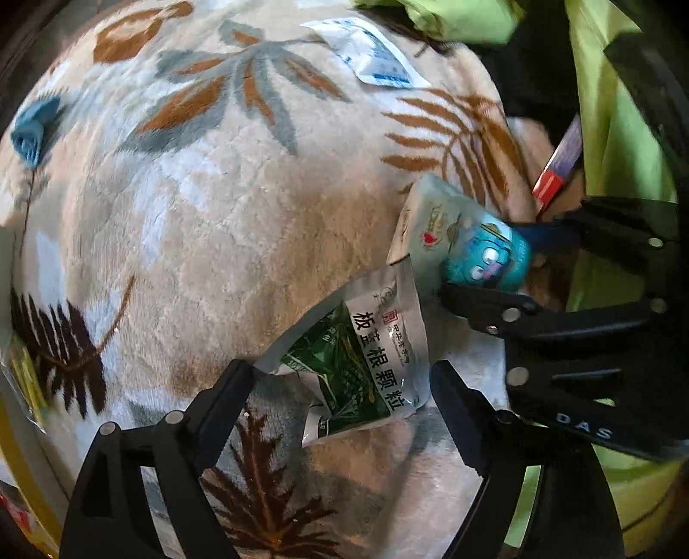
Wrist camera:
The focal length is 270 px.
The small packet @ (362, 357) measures 2.0 inches across.
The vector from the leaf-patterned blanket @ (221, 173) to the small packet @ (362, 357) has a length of 4.1 inches.
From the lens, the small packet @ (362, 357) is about 3.9 inches away.
